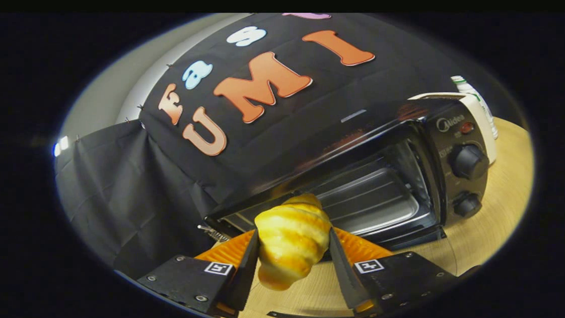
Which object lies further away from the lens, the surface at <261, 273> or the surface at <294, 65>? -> the surface at <294, 65>
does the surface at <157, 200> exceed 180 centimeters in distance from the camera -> no
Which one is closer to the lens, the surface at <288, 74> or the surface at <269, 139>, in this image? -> the surface at <288, 74>
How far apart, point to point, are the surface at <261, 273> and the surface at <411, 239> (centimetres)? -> 18.1 centimeters
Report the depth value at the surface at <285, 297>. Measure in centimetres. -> 17.6 centimeters
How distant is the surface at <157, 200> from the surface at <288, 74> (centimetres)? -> 114.5 centimeters
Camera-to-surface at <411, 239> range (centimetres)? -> 13.2 centimeters
